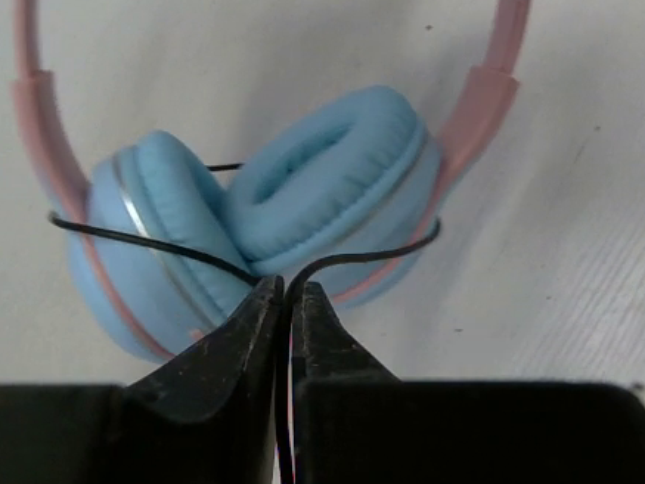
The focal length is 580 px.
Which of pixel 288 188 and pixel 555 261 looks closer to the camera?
pixel 288 188

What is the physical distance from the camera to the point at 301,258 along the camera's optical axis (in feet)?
0.717

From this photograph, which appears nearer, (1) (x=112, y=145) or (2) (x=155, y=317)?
(2) (x=155, y=317)

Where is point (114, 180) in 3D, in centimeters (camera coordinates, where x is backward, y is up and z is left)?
(-21.5, 2.3, 7.8)

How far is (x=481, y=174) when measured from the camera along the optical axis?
0.308m

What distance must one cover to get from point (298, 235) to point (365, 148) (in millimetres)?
41

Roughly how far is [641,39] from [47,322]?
37.3cm

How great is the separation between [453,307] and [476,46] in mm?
141

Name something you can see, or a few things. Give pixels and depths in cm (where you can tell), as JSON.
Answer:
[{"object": "headphones", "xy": [329, 176], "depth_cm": 21.6}, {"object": "thin black cord", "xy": [152, 245]}, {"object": "pink headband", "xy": [508, 46]}]

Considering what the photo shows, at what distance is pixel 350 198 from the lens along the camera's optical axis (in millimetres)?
214

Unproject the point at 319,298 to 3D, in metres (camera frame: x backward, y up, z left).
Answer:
(-0.125, -0.012, 0.001)

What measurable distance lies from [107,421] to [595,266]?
0.967 feet

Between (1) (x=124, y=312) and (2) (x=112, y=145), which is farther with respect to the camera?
(2) (x=112, y=145)

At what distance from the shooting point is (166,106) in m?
0.349

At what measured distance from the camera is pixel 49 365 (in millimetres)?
354

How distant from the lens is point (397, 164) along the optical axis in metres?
0.216

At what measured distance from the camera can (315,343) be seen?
100 millimetres

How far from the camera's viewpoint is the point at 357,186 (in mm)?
215
